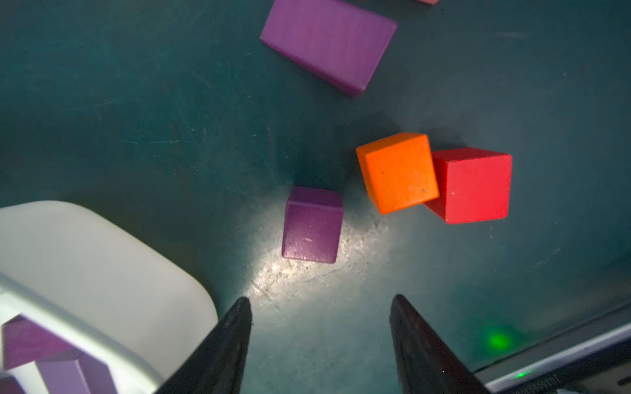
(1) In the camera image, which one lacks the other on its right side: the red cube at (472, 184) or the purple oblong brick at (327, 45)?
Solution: the red cube
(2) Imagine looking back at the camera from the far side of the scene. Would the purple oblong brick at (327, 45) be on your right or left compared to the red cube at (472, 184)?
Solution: right
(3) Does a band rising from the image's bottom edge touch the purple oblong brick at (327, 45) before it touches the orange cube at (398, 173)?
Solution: no
